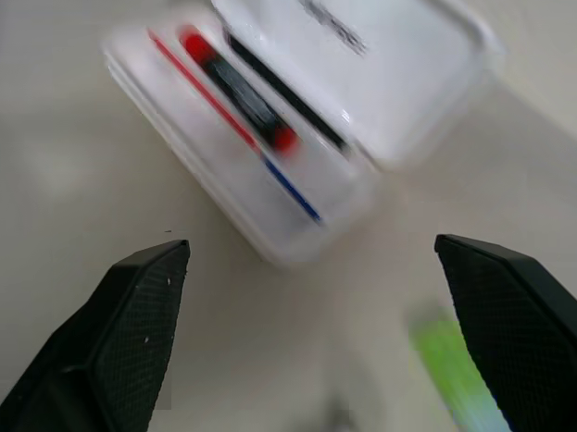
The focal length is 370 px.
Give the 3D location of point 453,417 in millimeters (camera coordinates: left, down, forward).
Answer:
(-80, 98, 175)

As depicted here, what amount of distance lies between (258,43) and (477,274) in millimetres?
243

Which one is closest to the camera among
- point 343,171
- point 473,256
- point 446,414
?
point 473,256

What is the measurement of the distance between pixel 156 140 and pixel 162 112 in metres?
0.024

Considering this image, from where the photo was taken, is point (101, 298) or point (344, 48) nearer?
point (101, 298)

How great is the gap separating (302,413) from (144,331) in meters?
0.127

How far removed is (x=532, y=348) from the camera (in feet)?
0.213

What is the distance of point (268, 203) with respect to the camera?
0.220 meters

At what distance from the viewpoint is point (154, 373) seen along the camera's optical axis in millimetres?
75

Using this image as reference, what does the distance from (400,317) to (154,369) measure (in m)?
0.147

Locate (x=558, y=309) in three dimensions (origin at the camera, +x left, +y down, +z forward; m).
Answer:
(-0.046, 0.016, 0.062)

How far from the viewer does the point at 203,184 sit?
0.222 m

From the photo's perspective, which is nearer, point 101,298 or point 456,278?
point 101,298

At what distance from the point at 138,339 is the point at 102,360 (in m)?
0.011

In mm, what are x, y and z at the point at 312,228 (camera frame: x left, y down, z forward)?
(-14, 7, 215)

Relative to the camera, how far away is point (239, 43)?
26.9 centimetres

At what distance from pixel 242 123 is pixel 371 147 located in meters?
0.086

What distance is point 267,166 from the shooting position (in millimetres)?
231

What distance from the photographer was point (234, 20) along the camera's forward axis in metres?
0.277

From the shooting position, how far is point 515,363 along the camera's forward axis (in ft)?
0.226

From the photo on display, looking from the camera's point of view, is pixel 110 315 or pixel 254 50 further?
pixel 254 50

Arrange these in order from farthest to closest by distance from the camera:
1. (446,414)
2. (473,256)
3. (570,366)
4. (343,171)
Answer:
(343,171) → (446,414) → (473,256) → (570,366)

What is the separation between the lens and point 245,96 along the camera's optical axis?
245mm
